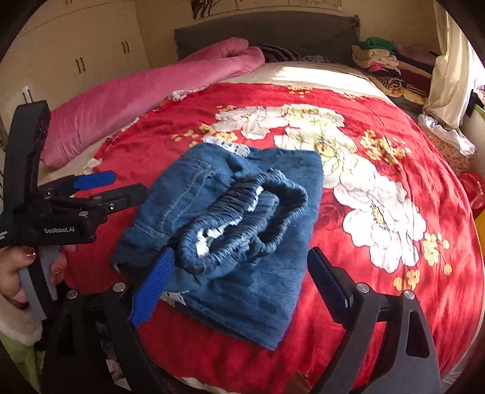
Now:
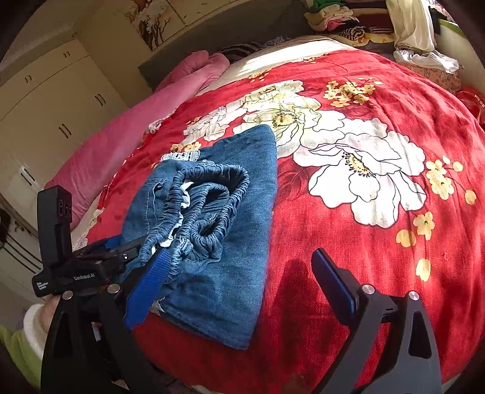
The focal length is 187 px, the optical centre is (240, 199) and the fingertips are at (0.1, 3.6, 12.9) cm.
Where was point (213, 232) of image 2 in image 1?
[272, 240]
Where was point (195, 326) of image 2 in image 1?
[228, 326]
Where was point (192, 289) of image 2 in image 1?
[223, 288]
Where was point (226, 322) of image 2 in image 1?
[265, 326]
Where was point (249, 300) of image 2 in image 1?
[287, 308]
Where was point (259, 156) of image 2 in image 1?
[309, 181]
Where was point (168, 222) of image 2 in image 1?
[229, 215]
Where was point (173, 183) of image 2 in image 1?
[244, 182]
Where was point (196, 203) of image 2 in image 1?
[263, 211]
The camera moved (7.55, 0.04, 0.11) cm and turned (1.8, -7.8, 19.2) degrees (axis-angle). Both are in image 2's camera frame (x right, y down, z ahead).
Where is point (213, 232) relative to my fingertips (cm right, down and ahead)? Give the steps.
Match in image 1: (272, 240)
Lens distortion: small
Corrected for the turn = (272, 240) rotated by (-1.8, 7.8, -19.2) degrees = (312, 230)
Shift in x = 312 - 213 = 99 px
Pixels from centre = 312 - 240 = 72 px
Depth = (focal length * move right - pixels from centre * move ahead) / shift = (187 * 7.55 - 72 * 0.11) / 99 = (1411.85 - 7.92) / 99 = 1403.93 / 99 = 14.2 cm
Right of the camera = (x - centre x) * depth / focal length = (213 - 240) * 14.2 / 187 = -2.1 cm
Down from the camera = (y - centre y) * depth / focal length = (232 - 199) * 14.2 / 187 = 2.5 cm
From the fingertips = (right, down, depth) - fingertips = (-2.1, 2.5, 14.2) - (0.1, 3.6, 12.9) = (-2.2, -1.1, 1.3) cm
Between the fingers? maybe
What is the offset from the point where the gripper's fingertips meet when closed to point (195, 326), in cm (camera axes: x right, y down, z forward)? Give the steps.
Match in image 1: (228, 326)
Lens distortion: too large to triangulate
Estimated depth: about 11.6 cm
Right of the camera: about -3.5 cm
Down from the camera: about 9.8 cm
From the fingertips = (right, down, depth) - fingertips = (-3.5, 9.8, 11.6) - (0.1, 3.6, 12.9) = (-3.6, 6.2, -1.3) cm
Between the fingers? no
